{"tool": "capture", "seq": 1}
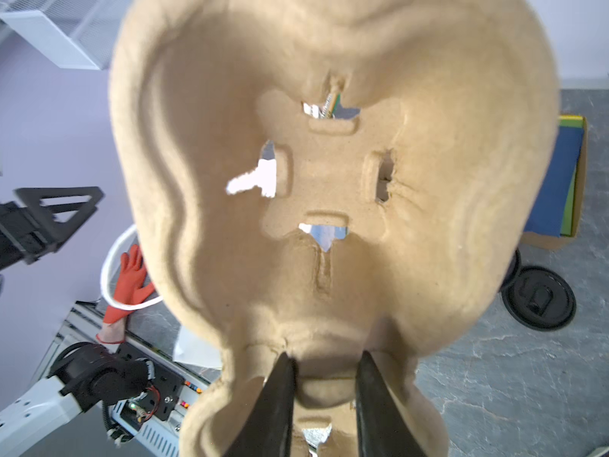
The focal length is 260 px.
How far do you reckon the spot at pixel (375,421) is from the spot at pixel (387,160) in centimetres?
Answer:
It's about 7 centimetres.
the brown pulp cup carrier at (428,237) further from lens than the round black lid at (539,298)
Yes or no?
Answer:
No.
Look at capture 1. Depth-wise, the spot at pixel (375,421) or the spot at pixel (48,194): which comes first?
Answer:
Pretty sure it's the spot at pixel (375,421).
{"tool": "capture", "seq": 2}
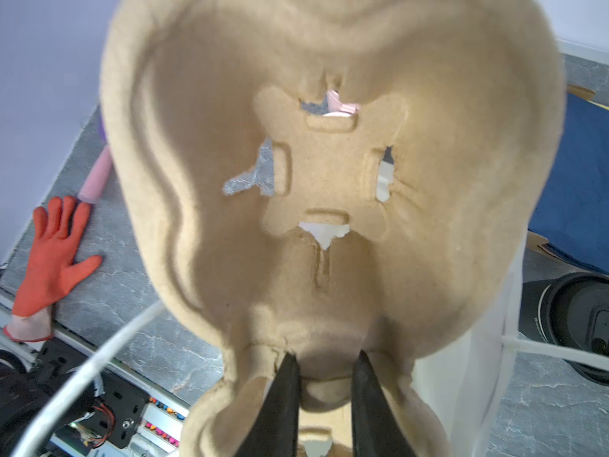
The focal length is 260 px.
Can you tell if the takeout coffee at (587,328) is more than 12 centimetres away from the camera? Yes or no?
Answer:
Yes.
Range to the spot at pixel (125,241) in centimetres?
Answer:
The depth is 46 centimetres.
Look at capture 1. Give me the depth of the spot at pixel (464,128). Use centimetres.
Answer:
Somewhere near 6 centimetres.
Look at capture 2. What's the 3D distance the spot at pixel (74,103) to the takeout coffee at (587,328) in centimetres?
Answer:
About 87 centimetres.
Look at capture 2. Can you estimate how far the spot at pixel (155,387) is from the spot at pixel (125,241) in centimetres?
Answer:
That's roughly 23 centimetres.
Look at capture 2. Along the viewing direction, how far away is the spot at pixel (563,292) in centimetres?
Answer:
Looks like 24 centimetres.
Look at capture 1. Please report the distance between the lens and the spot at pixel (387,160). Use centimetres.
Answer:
Somewhere near 9 centimetres.
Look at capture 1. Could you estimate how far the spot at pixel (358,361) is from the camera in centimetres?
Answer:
9 centimetres or so.
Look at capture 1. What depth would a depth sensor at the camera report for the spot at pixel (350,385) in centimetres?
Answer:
I'd say 8 centimetres.
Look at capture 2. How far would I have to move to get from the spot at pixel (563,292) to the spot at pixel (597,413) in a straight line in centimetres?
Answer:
Roughly 21 centimetres in a straight line.
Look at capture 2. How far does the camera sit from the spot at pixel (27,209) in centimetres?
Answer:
55 centimetres or so.
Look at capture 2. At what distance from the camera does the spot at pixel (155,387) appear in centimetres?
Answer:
I'd say 42 centimetres.
